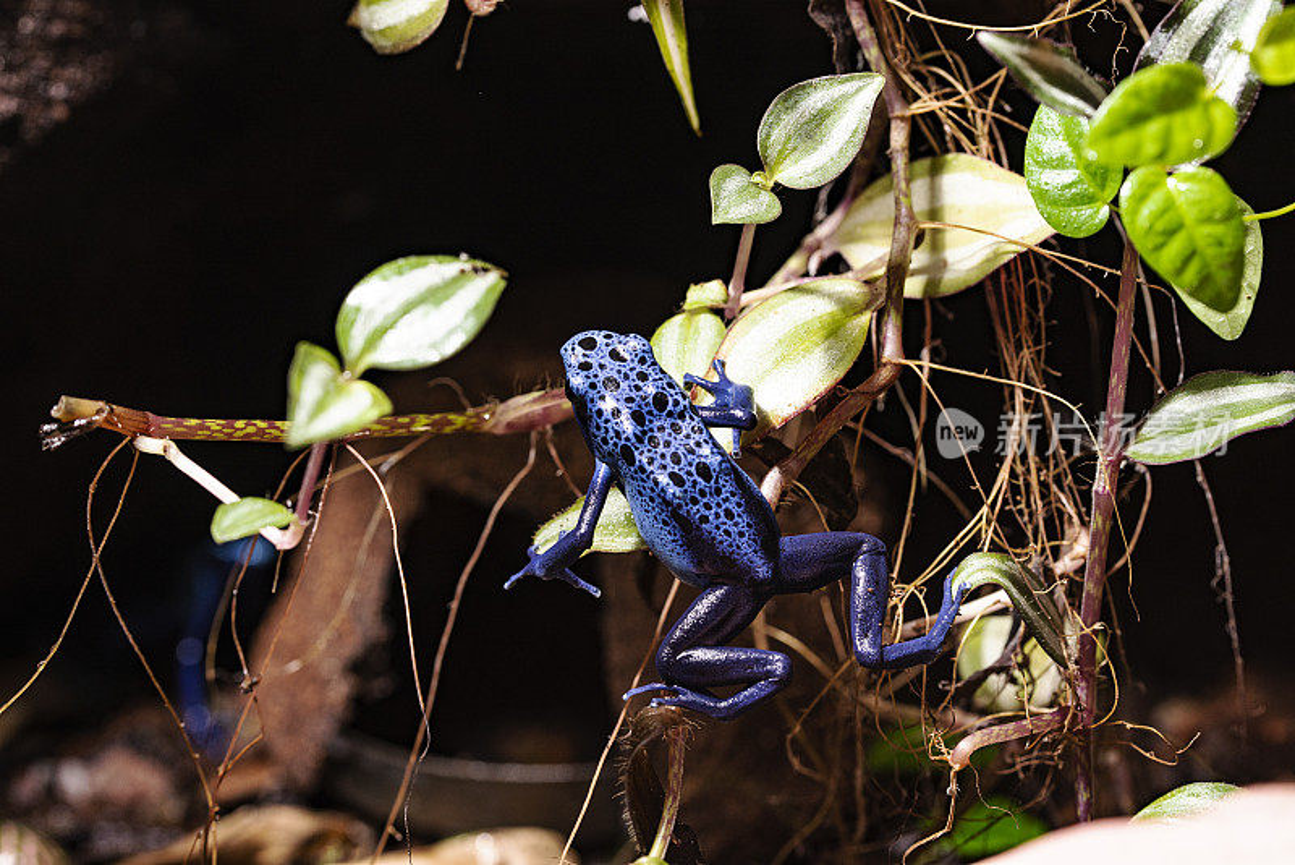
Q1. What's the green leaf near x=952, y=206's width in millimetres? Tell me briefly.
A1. Probably around 16 mm.

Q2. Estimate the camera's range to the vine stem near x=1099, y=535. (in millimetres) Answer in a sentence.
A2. I'd estimate 121 mm.

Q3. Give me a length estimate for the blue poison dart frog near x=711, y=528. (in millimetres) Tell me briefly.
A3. close to 46 mm

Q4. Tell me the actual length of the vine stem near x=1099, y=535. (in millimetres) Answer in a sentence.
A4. It's about 64 mm long.

